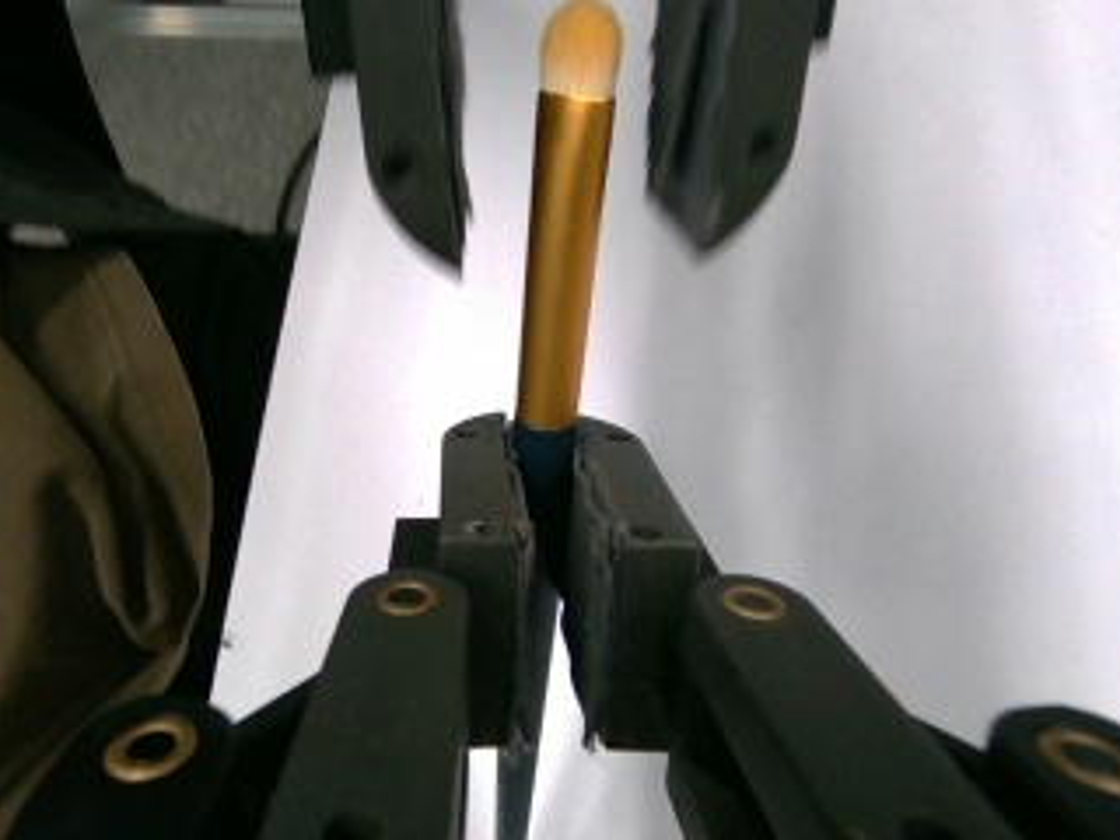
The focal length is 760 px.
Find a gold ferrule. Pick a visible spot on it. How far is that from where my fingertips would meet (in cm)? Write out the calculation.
Where the fingertips would meet: at (517, 464), depth ≈ 11.2 cm
Gold ferrule: at (575, 120), depth ≈ 7.2 cm
Ahead = object depth - fingertip depth = 7.2 - 11.2 = -4.0 cm
Right of the fingertips ≈ 0.2 cm
Down from the fingertips ≈ -3.5 cm
Distance = √(ahead² + right² + down²) = √((-4.0)² + 0.2² + (-3.5)²) = 5.3 cm
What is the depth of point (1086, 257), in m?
0.202
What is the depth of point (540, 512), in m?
0.095
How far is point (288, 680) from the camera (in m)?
0.178
